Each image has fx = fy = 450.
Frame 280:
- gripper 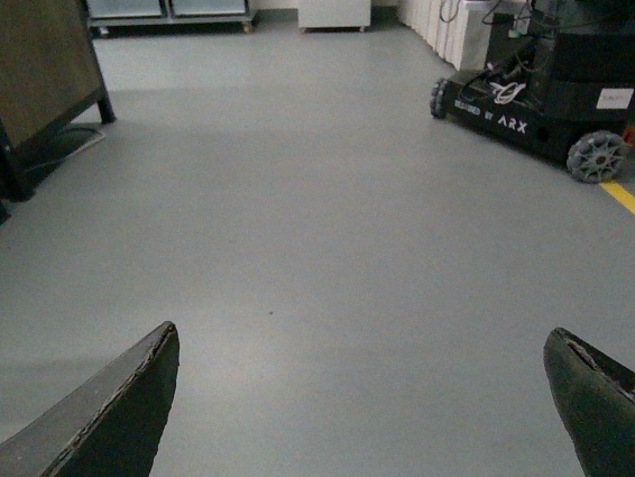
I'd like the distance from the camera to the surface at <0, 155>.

128.7 centimeters.

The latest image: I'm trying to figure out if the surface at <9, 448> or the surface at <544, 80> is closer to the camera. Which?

The surface at <9, 448>.

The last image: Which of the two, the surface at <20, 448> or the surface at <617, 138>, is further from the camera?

The surface at <617, 138>.

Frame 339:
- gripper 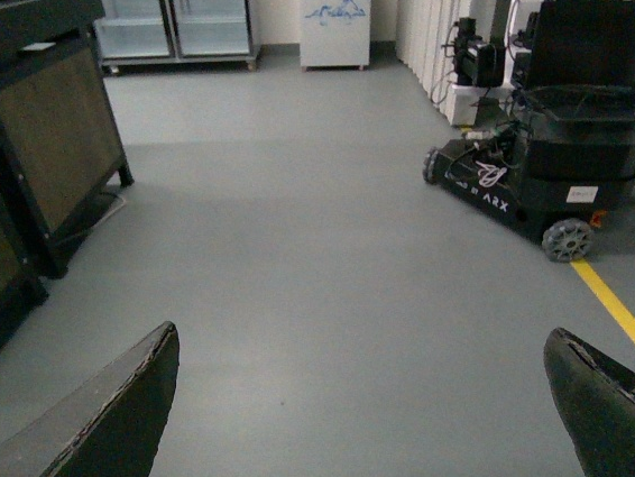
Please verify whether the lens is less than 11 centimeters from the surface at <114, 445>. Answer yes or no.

Yes.

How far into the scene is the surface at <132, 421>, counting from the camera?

8.0 centimeters.

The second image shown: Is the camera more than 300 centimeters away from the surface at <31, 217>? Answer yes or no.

No.

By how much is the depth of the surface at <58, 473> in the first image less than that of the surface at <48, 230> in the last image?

121.8 centimeters.

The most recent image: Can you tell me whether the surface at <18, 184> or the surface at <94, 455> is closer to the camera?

The surface at <94, 455>.

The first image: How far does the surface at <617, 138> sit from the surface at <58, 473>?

146.4 centimeters.

